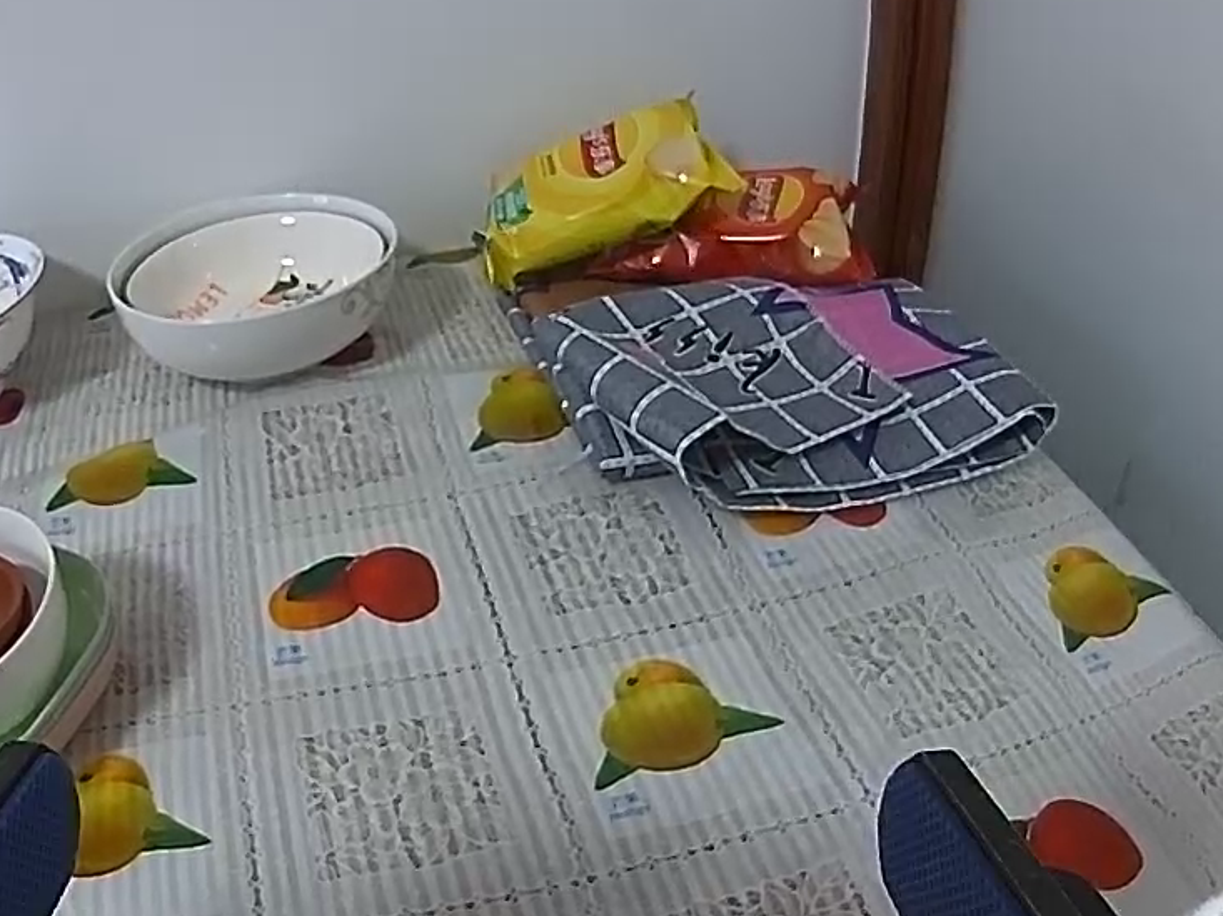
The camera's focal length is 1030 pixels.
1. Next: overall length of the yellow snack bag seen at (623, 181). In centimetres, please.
16.4 centimetres
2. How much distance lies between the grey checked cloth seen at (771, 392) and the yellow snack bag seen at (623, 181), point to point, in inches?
7.6 inches
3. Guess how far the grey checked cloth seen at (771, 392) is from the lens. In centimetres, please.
57.2 centimetres
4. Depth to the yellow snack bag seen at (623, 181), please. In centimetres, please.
67.0 centimetres
